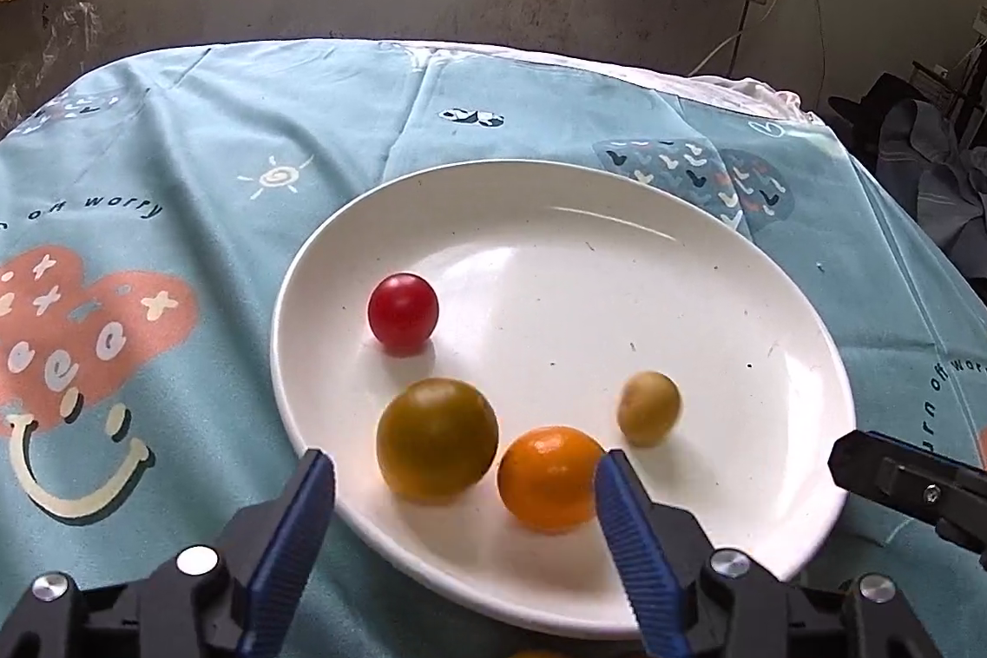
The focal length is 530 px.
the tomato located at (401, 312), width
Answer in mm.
29
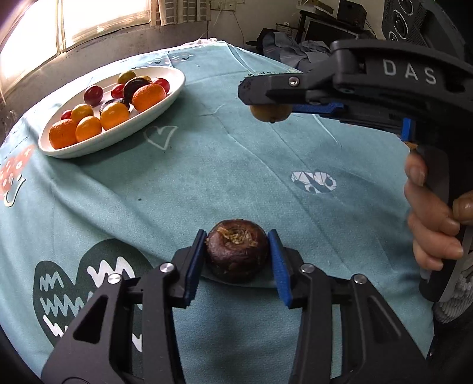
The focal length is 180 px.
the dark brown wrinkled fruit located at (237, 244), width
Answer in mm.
36
